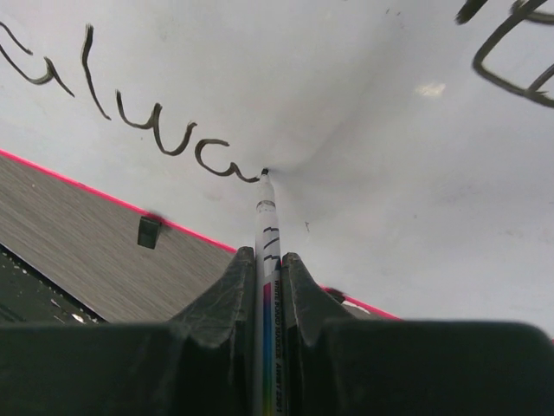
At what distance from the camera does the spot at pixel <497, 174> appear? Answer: 14.9 centimeters
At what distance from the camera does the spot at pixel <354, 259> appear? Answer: 23.3 centimeters
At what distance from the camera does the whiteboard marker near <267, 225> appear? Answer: 14.9 centimeters
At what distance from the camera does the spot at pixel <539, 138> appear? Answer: 13.2 centimeters
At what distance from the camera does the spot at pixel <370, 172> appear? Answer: 17.0 centimeters
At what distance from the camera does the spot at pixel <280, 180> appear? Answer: 19.3 centimeters
